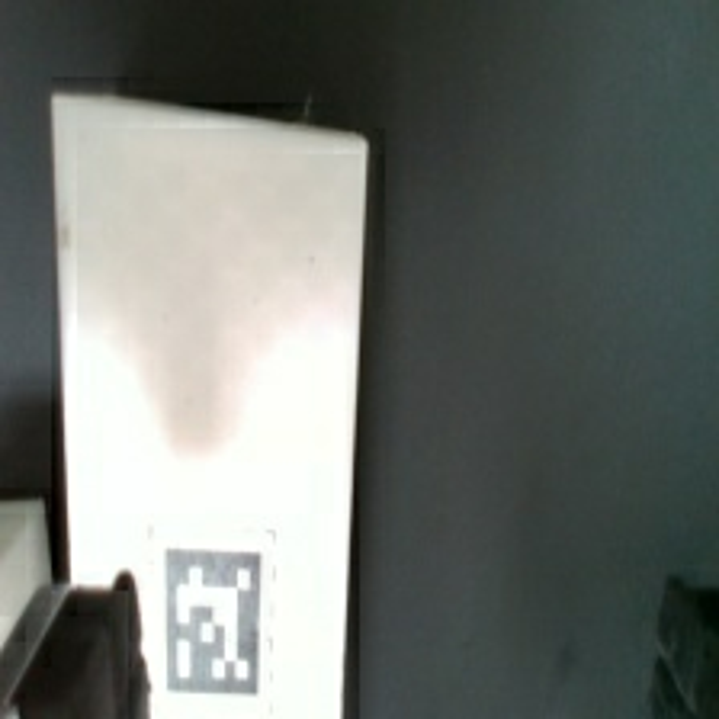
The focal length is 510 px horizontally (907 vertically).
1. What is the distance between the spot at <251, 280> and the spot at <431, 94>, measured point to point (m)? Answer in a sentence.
The actual distance between the spot at <251, 280> and the spot at <431, 94> is close to 0.057 m.
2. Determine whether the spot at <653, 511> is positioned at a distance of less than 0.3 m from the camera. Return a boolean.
True
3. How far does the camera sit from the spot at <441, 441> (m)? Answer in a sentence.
The estimated depth of the spot at <441, 441> from the camera is 0.141 m.
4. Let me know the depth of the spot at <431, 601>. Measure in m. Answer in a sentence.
The range from the camera to the spot at <431, 601> is 0.148 m.
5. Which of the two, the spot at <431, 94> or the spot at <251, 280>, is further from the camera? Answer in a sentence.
Of the pair the spot at <431, 94> and the spot at <251, 280>, the one farther out is the spot at <431, 94>.
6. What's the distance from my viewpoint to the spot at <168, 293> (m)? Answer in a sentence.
The camera is separated from the spot at <168, 293> by 0.096 m.
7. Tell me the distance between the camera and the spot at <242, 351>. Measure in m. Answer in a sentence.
The estimated depth of the spot at <242, 351> from the camera is 0.099 m.
